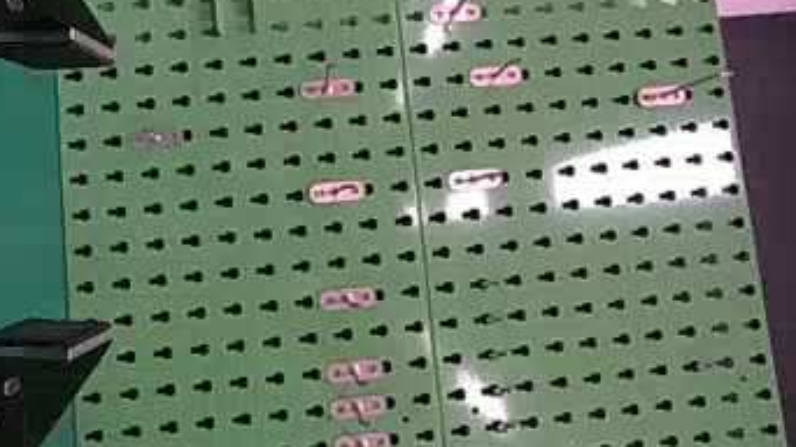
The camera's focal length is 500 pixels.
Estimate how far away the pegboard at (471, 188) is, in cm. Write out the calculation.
Real size ≈ 115.3 cm
Edge pixels: (66, 188), (741, 188)
Size in the image = 741 - 66 = 675 px
Distance from the camera = focal length × real size / size in the image = 500 × 115.3 / 675 = 85.4 cm
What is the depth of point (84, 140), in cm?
81.3
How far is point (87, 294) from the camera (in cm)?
78.5
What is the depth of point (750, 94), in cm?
116.9
